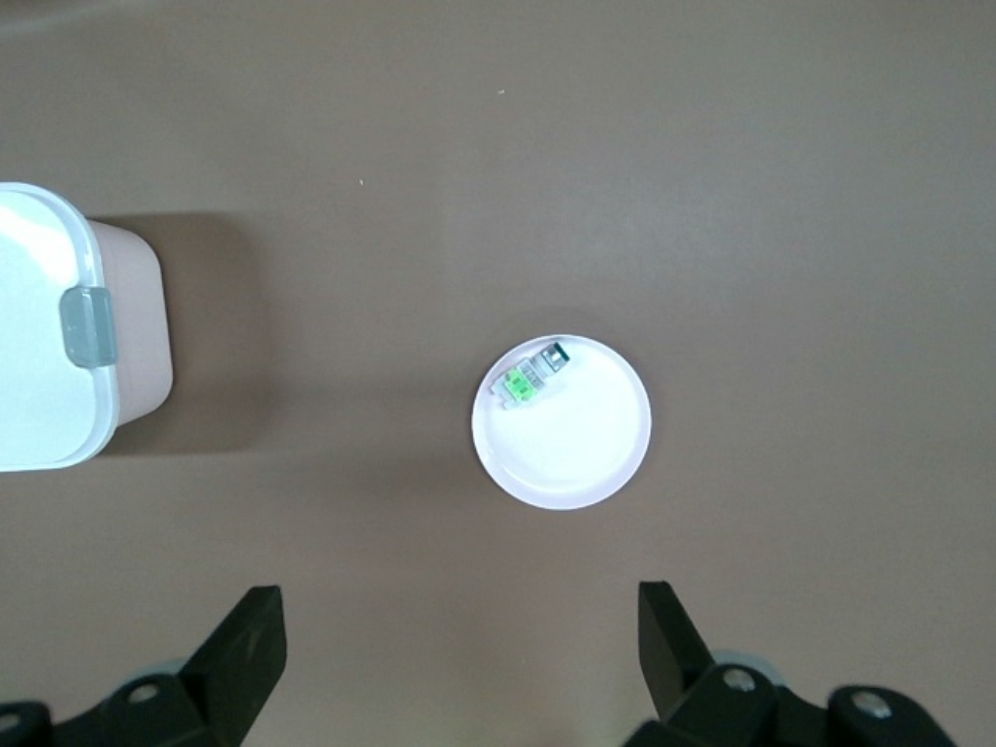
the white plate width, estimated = 184 millimeters
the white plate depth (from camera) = 640 millimeters
